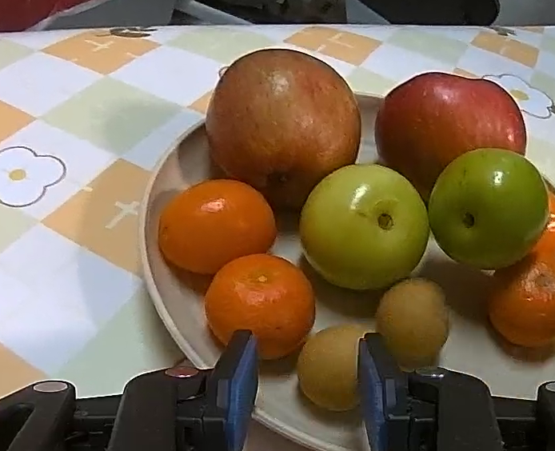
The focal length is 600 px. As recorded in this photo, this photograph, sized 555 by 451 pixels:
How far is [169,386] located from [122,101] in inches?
9.18

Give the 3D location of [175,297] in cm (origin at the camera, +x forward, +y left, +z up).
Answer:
(20.0, 3.5, -2.4)

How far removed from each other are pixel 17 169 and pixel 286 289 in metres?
0.145

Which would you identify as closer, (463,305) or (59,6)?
(463,305)

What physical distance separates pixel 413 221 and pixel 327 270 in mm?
35

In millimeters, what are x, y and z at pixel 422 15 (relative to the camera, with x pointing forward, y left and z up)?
(1176, -302, 439)

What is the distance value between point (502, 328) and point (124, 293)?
0.473ft

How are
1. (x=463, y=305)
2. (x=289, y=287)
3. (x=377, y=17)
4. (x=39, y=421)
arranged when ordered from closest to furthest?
(x=39, y=421), (x=289, y=287), (x=463, y=305), (x=377, y=17)

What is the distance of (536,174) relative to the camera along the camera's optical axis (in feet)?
0.682

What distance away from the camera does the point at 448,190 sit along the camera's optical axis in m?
0.209

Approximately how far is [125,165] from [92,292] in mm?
76

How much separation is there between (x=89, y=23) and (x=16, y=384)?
3.174 ft

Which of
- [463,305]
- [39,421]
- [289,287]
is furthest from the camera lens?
[463,305]

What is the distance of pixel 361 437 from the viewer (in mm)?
179

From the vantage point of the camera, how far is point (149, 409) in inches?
3.63

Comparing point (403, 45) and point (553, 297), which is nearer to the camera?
point (553, 297)

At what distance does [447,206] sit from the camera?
0.209 metres

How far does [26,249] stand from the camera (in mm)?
225

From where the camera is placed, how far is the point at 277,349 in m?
0.192

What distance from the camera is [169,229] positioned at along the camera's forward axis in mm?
209

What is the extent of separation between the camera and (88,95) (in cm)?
30.6

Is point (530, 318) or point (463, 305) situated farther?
point (463, 305)

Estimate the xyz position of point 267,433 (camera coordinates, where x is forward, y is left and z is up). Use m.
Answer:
(0.188, 0.004, -0.068)
